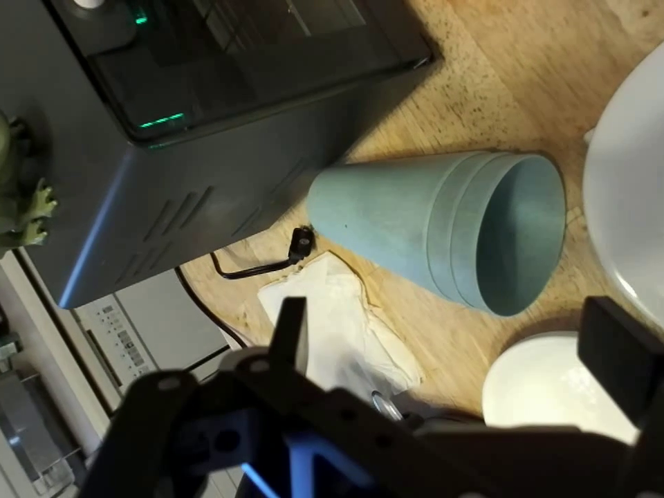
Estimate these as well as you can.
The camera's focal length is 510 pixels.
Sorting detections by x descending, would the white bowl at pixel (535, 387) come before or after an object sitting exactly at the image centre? before
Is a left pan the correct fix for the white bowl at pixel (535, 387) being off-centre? no
